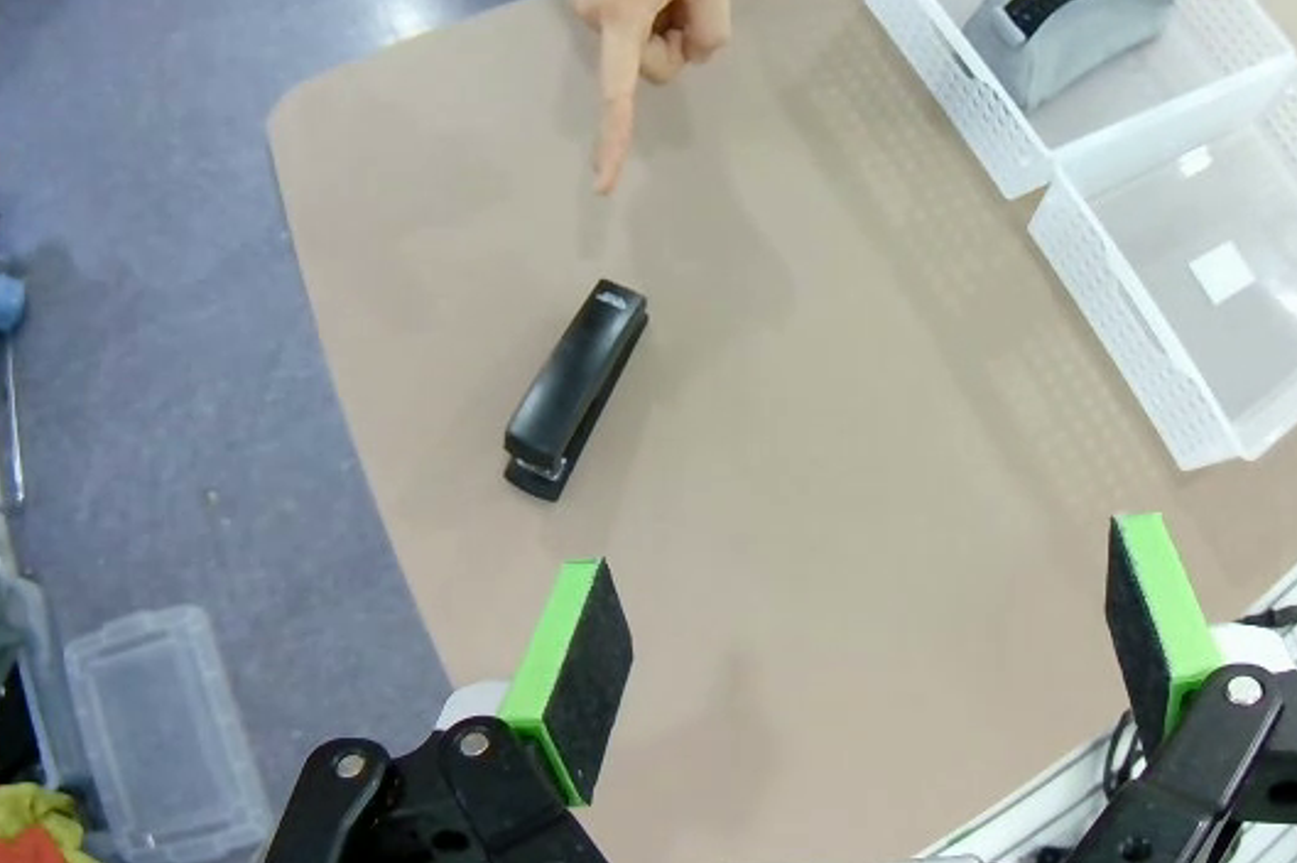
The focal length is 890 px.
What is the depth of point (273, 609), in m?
1.201
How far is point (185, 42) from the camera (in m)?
1.590
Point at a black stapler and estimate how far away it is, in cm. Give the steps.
Location: (577, 391)
Endpoints: (520, 486), (621, 287)
Apparent size = √((621 - 520)² + (486 - 287)²) = 223 px
Actual size ≈ 11.9 cm
Distance from the camera = focal length · actual size / apparent size = 890 · 11.9 / 223 = 47.5 cm
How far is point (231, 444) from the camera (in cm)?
129.3
